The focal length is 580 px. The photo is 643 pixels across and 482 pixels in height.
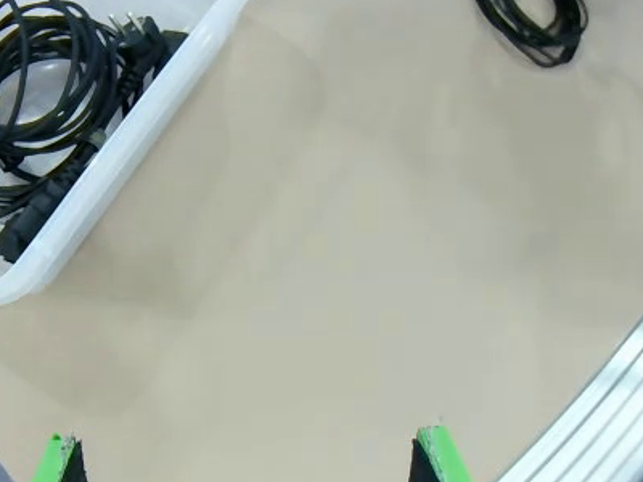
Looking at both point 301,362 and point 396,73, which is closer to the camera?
point 301,362

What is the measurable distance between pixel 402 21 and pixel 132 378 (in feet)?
1.270

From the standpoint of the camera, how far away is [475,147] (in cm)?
49.6

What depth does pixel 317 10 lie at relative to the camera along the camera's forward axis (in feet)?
1.630

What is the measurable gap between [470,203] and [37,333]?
0.361m

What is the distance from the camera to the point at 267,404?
0.415m

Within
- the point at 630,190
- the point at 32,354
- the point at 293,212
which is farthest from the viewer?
the point at 630,190

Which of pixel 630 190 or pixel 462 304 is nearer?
pixel 462 304

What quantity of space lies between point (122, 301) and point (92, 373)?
0.192 feet

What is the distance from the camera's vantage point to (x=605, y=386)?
0.635 m

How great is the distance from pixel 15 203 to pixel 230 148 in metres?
0.170

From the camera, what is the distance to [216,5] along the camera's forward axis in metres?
0.355

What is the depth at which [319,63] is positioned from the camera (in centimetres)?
48.4

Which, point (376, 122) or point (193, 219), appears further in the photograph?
point (376, 122)

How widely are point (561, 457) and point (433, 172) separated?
0.376m

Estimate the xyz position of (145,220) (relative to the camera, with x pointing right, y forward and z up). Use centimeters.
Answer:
(-13.2, 42.6, 1.6)

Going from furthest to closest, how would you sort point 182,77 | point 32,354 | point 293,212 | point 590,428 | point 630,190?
point 590,428 > point 630,190 > point 293,212 > point 32,354 > point 182,77

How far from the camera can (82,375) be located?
1.287 ft

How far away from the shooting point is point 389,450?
16.72 inches

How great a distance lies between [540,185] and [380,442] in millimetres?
266

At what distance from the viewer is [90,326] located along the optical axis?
40.1 cm

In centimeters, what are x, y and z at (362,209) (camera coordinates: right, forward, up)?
(3.3, 46.2, 2.5)

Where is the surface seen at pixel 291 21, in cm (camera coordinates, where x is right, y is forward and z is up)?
(-2.2, 48.9, 19.3)
